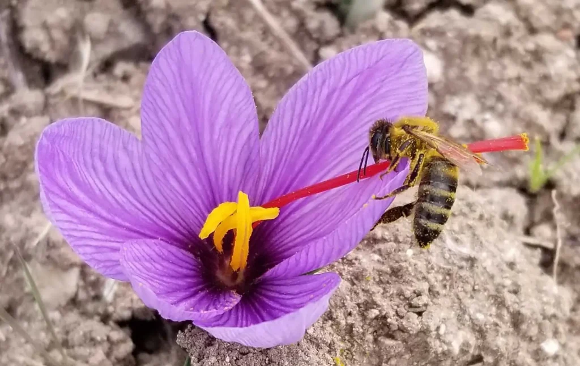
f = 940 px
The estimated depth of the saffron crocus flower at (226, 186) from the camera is 9.3 cm.
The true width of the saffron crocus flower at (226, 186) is 3.5 cm.
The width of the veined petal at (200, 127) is 1.1 cm.
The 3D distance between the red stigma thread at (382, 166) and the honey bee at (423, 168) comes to 0.5 cm.
